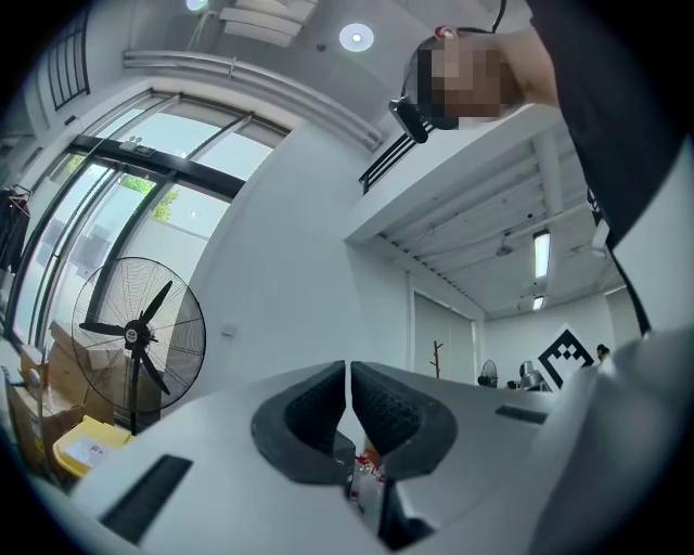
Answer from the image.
Operator: distance from camera to the surface at (405, 152)? Answer in cm.
Robot: 202 cm
Operator: How far does the camera sit from the surface at (382, 311)? Answer in cm.
Robot: 213 cm
Operator: Check whether the distance from the camera to the surface at (243, 256) exceeds 240 cm.
Robot: no
Operator: I need to know if the surface at (337, 191) is closer than 96 cm to the camera.
Robot: no
Operator: Could you tell me how far apart the surface at (243, 256) and the surface at (217, 244) really are? Answer in cm.
Robot: 27 cm
